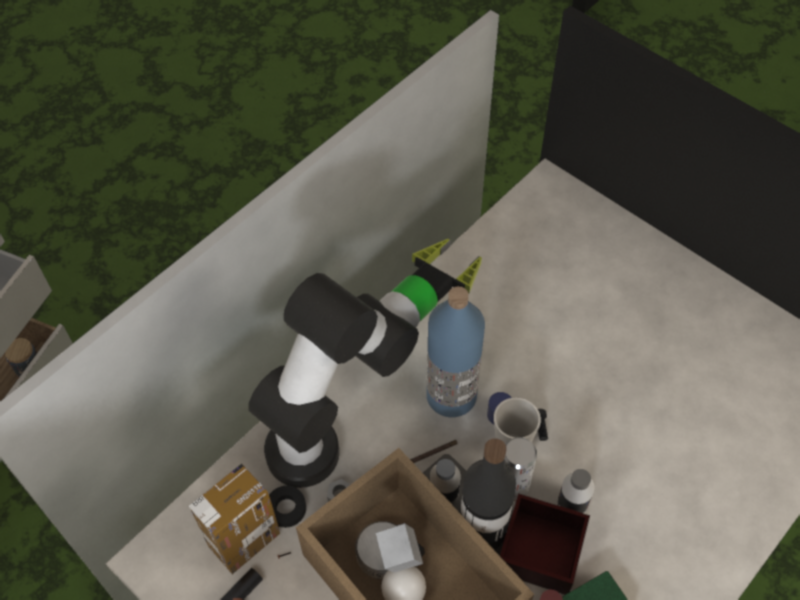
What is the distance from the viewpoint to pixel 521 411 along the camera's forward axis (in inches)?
65.23

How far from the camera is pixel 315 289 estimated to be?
4.784 feet

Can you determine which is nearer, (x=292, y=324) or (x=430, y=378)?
(x=292, y=324)

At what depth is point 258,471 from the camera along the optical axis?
1686 millimetres

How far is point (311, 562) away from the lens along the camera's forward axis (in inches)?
62.12

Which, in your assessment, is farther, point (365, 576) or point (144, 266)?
point (144, 266)

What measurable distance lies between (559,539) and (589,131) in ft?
2.51

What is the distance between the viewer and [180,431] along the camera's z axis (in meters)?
1.89

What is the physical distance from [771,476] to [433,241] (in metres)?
0.92

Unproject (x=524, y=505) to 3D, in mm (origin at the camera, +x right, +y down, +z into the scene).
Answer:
(198, 326, 1612)

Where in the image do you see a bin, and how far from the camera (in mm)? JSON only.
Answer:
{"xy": [544, 543], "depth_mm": 1609}

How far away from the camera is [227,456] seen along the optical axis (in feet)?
5.58

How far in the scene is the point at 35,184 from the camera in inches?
123.42

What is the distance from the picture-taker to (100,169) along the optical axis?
10.387 feet

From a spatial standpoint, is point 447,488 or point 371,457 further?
point 371,457

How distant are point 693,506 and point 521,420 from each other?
1.010ft

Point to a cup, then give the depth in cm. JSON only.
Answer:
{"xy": [516, 419], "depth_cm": 167.8}

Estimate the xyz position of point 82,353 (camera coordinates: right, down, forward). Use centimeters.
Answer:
(-47.3, 8.0, 151.3)

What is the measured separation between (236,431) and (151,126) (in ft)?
5.01
